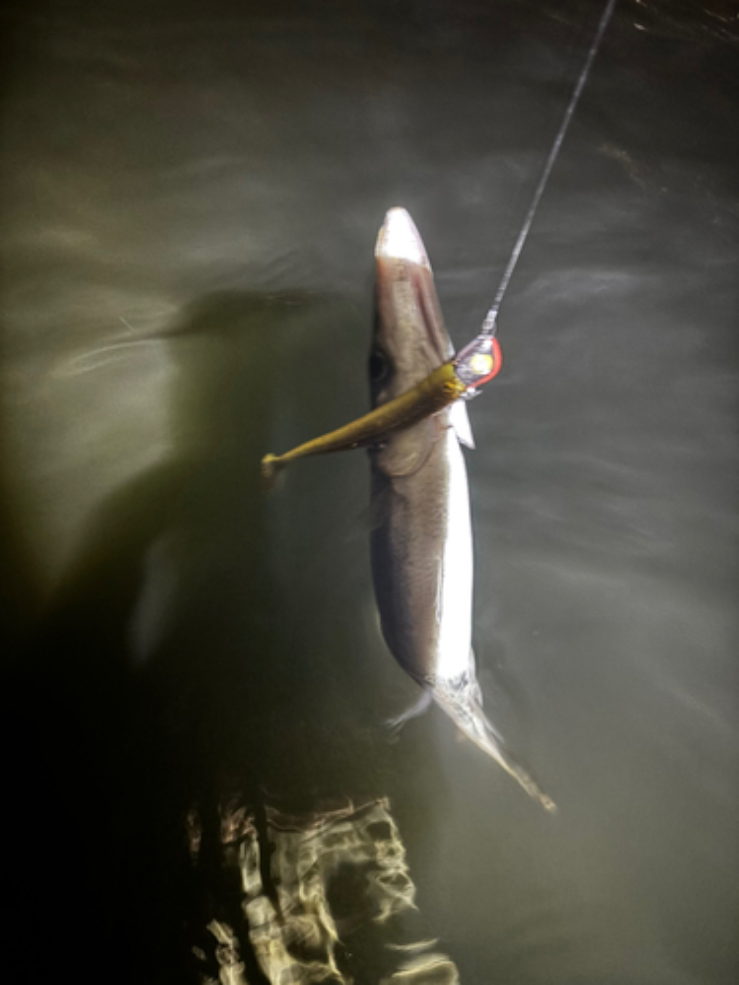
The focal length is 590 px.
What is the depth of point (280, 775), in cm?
26.4
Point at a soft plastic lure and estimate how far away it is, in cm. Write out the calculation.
Pixel: (404, 404)
Edge pixels: (263, 477), (501, 355)
Apparent span = sqrt((501 - 263)^2 + (477 - 355)^2) = 267 px
Physical span ≈ 9.5 cm
Depth = focal length * physical span / apparent span = 590 * 9.5 / 267 = 21.0 cm
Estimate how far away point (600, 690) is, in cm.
26.7
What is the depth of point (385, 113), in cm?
28.6
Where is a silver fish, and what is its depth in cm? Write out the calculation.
Pixel: (424, 499)
Edge pixels: (389, 215), (531, 794)
Apparent span = sqrt((531 - 389)^2 + (794 - 215)^2) = 596 px
Physical span ≈ 24.3 cm
Depth = focal length * physical span / apparent span = 590 * 24.3 / 596 = 24.1 cm
